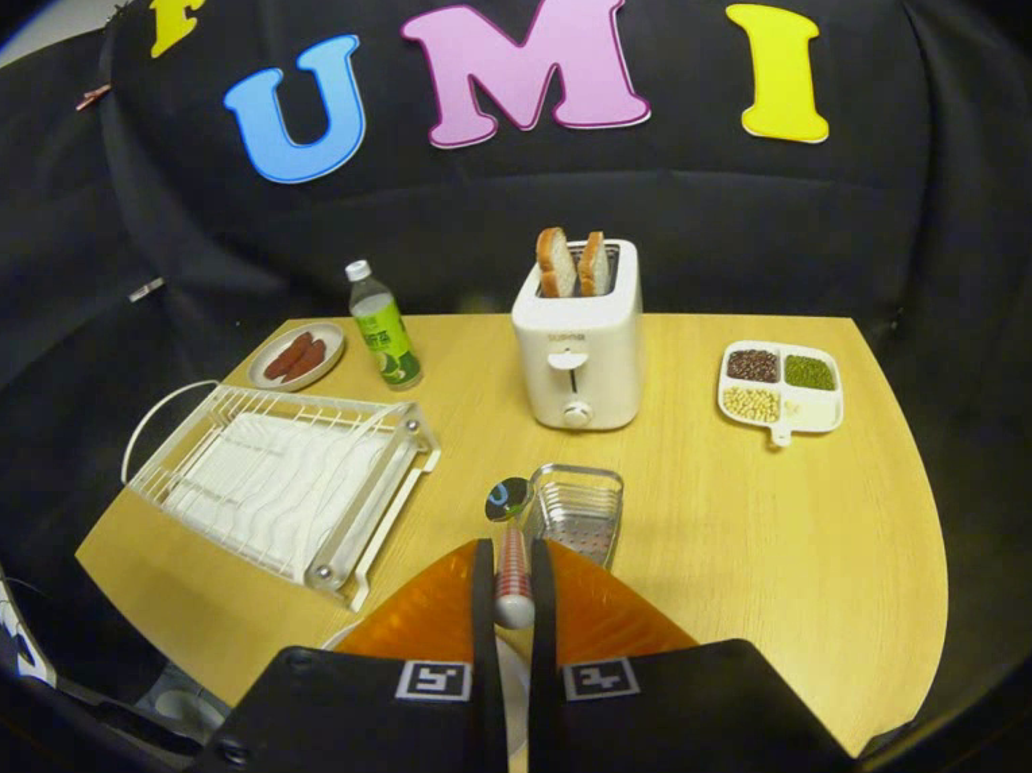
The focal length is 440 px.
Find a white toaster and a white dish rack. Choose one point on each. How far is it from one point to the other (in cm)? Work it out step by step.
White toaster: at (580, 335), depth ≈ 40.5 cm
White dish rack: at (286, 470), depth ≈ 50.9 cm
Gap across the image ≈ 40.6 cm
Depth gap = 50.9 − 40.5 = 10.4 cm
Total distance = √(gap across the image² + depth gap²) = √(40.6² + 10.4²) = 41.9 cm
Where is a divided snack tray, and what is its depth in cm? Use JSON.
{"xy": [808, 406], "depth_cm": 42.9}
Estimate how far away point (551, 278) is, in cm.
46.1
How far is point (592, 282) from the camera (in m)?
0.446
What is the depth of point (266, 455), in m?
0.540
